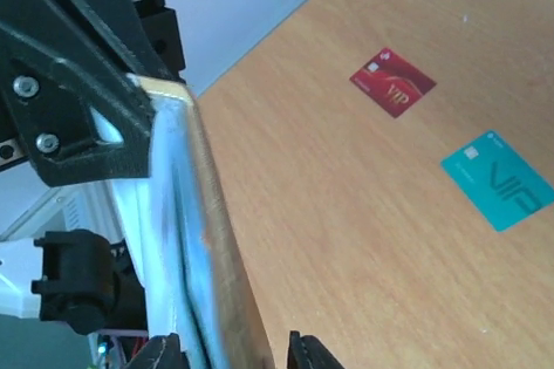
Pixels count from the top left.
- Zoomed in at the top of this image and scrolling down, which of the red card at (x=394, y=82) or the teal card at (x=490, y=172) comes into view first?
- The red card.
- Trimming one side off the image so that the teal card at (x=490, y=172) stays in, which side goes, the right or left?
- Left.
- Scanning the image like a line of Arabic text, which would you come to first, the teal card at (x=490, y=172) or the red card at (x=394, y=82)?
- The teal card.
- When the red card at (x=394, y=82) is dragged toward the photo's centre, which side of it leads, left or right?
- Left.
